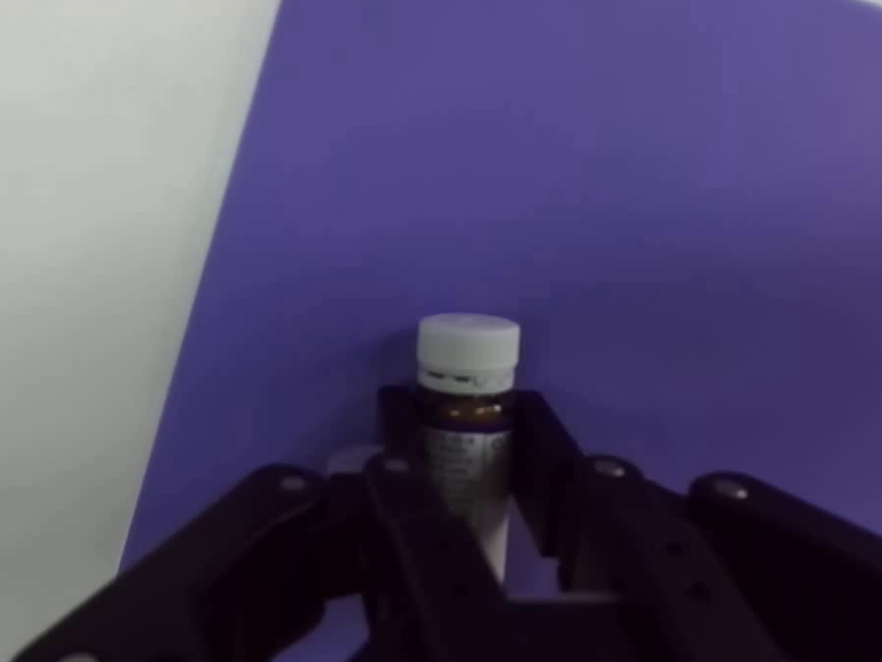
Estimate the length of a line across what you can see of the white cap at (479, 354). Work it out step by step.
True size ≈ 2.2 cm
Opposite edges: (417, 351), (518, 357)
Apparent size = √((518 − 417)² + (357 − 351)²) = 101 px
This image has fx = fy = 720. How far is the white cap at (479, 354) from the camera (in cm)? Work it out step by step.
Depth = focal length × true size ÷ apparent size = 720 × 2.2 ÷ 101 = 15.7 cm
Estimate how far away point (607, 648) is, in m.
0.088
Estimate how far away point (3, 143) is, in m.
0.170
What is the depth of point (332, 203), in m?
0.170
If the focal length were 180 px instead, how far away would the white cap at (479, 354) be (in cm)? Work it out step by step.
Depth = focal length × true size ÷ apparent size = 180 × 2.2 ÷ 101 = 3.9 cm
